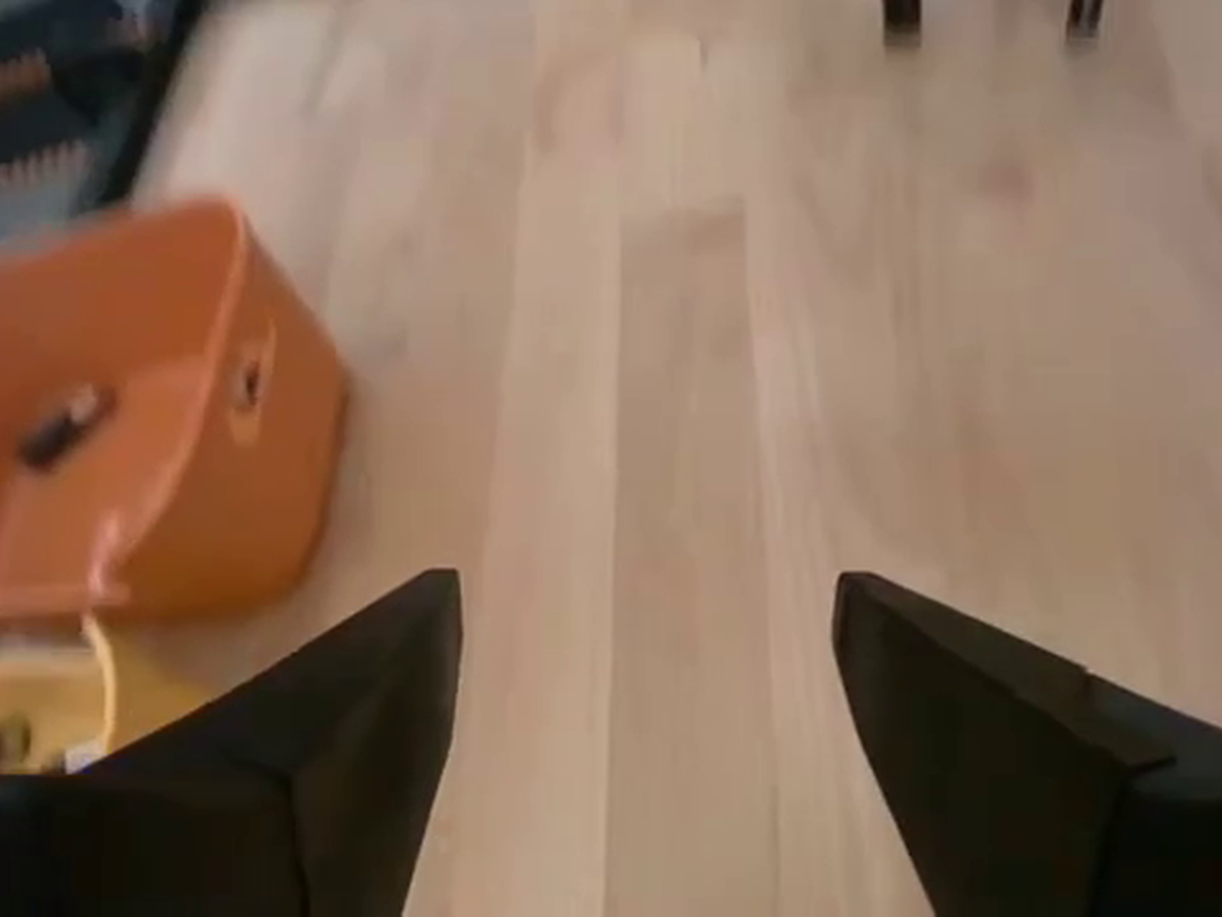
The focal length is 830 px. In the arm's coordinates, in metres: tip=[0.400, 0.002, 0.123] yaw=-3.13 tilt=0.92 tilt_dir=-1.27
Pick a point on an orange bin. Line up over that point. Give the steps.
Orange bin: pixel (75, 434)
Going straight down, the gripper lands at: (802, 770)
Gap right in the image ≈ -0.309 m
Gap up in the image ≈ 0.163 m
Image right, in the arm's axes = (cos(yaw), sin(yaw)) = (cos(-3.13), sin(-3.13)) = (-1.000, -0.012)
Image up, in the arm's axes = (-sin(yaw), cos(yaw)) = (0.012, -1.000)
Move = gap right × image right + gap up × image up = -0.309 × (-1.000, -0.012) + 0.163 × (0.012, -1.000) = (0.311, -0.159) m
Goal = tip + move = (0.400, 0.002) + (0.311, -0.159) = (0.711, -0.157) m
Length of the move = √(0.311² + (-0.159)²) = 0.349 m
Already lined up (within 0.02 m)? 0.349 ≥ 0.02, so no
